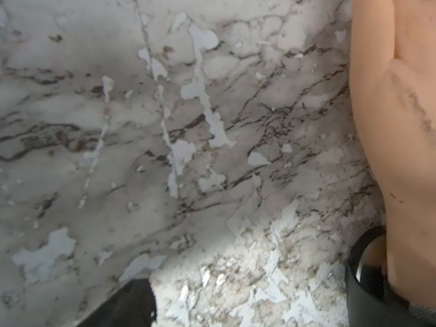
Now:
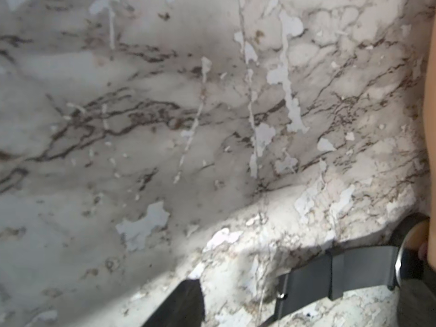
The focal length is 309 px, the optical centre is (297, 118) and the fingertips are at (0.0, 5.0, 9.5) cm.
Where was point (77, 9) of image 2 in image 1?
out of view
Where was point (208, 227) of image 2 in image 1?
[124, 253]
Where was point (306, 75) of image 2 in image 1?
[226, 88]
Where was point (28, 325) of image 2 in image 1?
out of view
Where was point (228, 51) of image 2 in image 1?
[132, 69]
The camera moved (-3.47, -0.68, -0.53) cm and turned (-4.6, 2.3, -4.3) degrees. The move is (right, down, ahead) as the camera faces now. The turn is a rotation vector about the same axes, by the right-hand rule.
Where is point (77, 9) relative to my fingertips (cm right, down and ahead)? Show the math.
In image 1: out of view, so can't triangulate
Estimated depth: about 8.3 cm
Right of the camera: about -6.0 cm
Down from the camera: about -2.8 cm
Offset = (right, down, depth) - fingertips = (-6.0, -2.8, 8.3) - (0.0, 5.0, 9.5) = (-6.0, -7.8, -1.2) cm
Between the fingers? no
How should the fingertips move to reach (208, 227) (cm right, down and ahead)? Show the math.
In image 1: (124, 253)
Lens distortion: small
Without the rotation = (124, 253) rotated by (4.6, -2.3, 4.3) degrees = (104, 214)
Shift in x = 104 - 208 = -104 px
Pixels from centre = 104 - 297 = -193 px
Depth = (focal length * move right - pixels from centre * move ahead) / shift = (309 * (-3.47) - (-193) * (-0.53)) / (-104) = (-1072.23 - 102.29) / (-104) = -1174.52 / (-104) = 11.3 cm
Right of the camera: about -3.2 cm
Down from the camera: about 3.7 cm
Offset = (right, down, depth) - fingertips = (-3.2, 3.7, 11.3) - (0.0, 5.0, 9.5) = (-3.2, -1.3, 1.8) cm
Between the fingers? no
